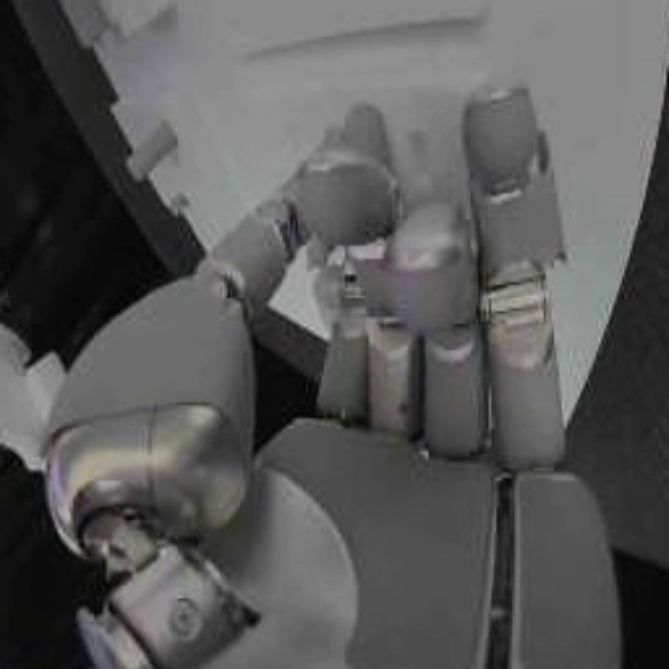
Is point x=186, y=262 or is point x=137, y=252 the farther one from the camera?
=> point x=137, y=252
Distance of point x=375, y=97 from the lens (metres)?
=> 0.107 metres
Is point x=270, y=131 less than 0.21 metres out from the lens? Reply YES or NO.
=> YES
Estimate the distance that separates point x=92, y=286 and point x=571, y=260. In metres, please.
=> 1.310 metres
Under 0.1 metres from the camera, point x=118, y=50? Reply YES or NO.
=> NO
